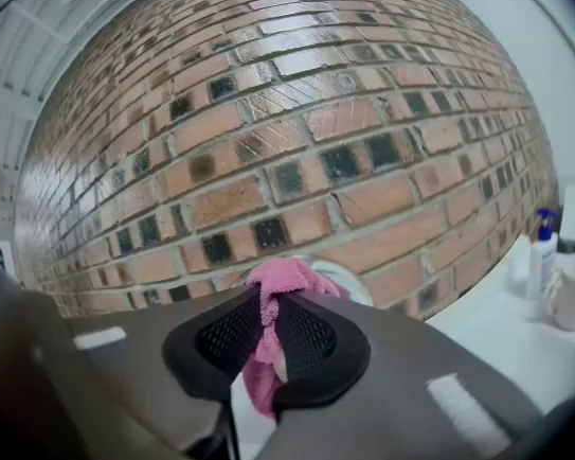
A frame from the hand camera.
Which is nearer to us in this shot, the spot at pixel column 367, row 197 or the pink cloth?
Answer: The pink cloth.
